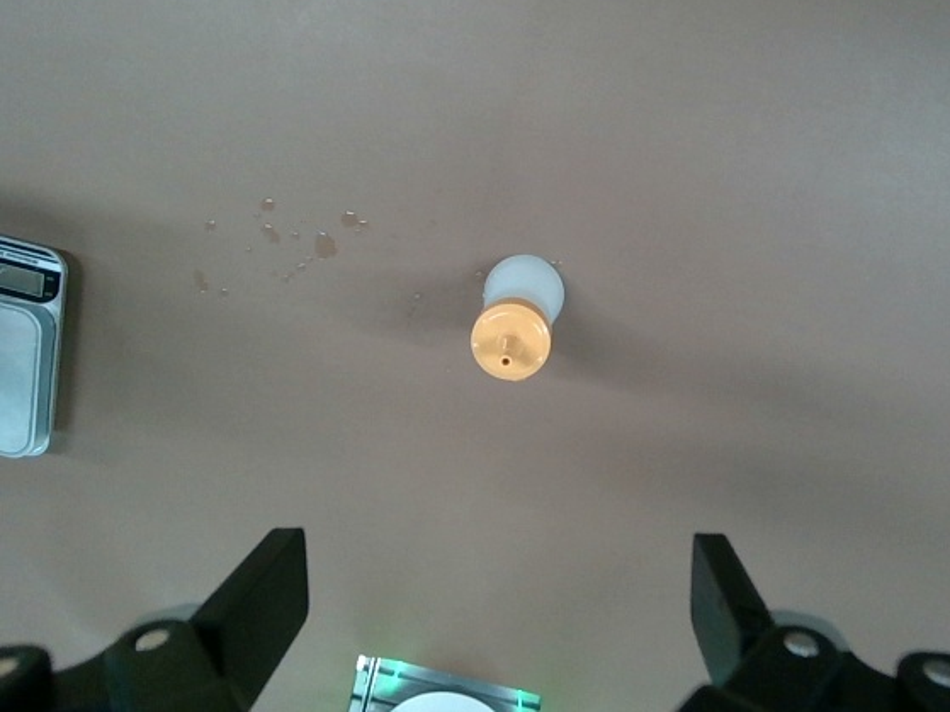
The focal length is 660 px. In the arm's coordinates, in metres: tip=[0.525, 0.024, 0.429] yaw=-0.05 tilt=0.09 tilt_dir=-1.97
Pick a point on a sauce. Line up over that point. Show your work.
Sauce: at (512, 327)
Going straight down, the gripper lands at: (540, 311)
Offset right in the image ≈ -0.019 m
Offset up in the image ≈ -0.008 m
Image right, in the arm's axes = (cos(yaw), sin(yaw)) = (cos(-0.05), sin(-0.05)) = (0.999, -0.050)
Image up, in the arm's axes = (-sin(yaw), cos(yaw)) = (0.050, 0.999)
Move = offset right × image right + offset up × image up = -0.019 × (0.999, -0.050) + (-0.008) × (0.050, 0.999) = (-0.019, -0.007) m
Goal = tip + move = (0.525, 0.024) + (-0.019, -0.007) = (0.506, 0.017) m
Length of the move = √((-0.019)² + (-0.007)²) = 0.02025 m
Lined up before moving (within 0.02 m)? 0.02025 ≥ 0.02, so no
